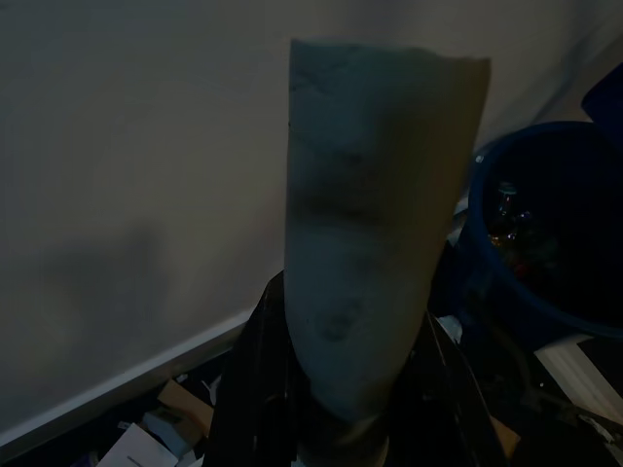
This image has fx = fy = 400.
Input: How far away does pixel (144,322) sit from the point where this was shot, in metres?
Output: 0.487 metres from the camera.
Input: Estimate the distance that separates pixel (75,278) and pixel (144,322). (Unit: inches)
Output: That's roughly 5.0 inches.
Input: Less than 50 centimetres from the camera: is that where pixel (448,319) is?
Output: no
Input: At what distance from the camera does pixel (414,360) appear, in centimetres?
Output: Estimated at 6.8 centimetres.
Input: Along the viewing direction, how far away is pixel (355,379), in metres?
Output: Looks like 0.064 metres.
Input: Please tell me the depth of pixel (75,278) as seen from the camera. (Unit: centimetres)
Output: Estimated at 38.1 centimetres.
